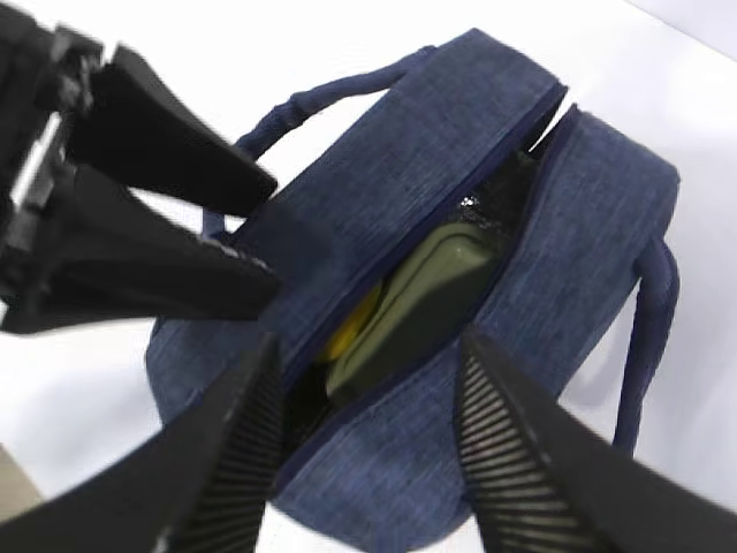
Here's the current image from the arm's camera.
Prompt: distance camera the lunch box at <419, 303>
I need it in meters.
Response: 0.313 meters

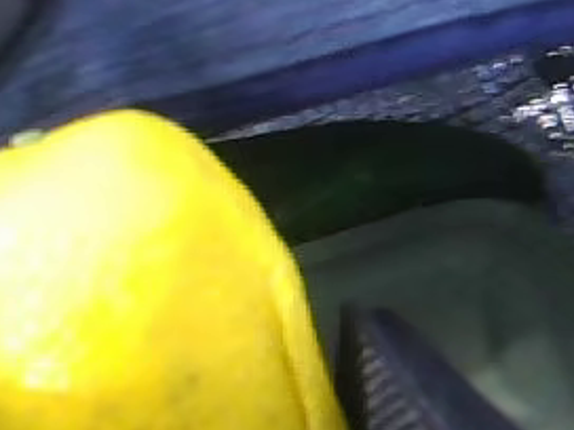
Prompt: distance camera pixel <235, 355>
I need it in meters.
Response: 0.101 meters

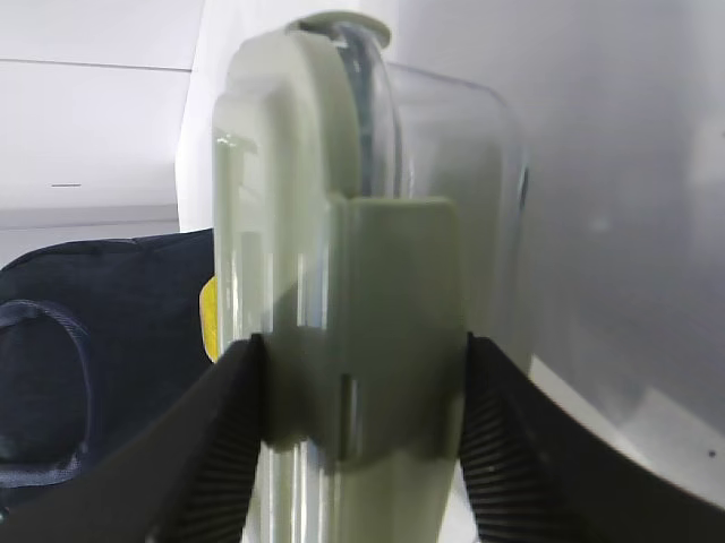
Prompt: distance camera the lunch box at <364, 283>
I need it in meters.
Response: 0.095 meters

